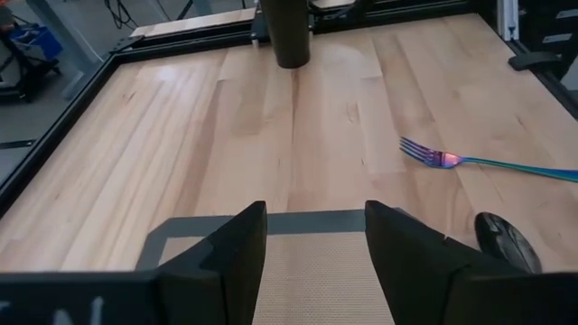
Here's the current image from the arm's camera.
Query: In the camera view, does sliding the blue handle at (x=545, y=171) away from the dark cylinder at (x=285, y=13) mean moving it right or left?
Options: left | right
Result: right
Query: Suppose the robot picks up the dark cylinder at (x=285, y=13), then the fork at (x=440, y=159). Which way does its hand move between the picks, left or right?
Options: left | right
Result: right
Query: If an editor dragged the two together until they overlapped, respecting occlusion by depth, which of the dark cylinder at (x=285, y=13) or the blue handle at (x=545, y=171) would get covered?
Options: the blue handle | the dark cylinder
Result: the dark cylinder
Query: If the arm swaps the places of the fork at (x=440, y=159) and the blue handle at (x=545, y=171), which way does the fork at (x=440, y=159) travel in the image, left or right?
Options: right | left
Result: right
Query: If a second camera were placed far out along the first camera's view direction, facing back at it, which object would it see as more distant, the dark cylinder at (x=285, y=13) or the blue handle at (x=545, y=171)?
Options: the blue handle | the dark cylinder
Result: the blue handle
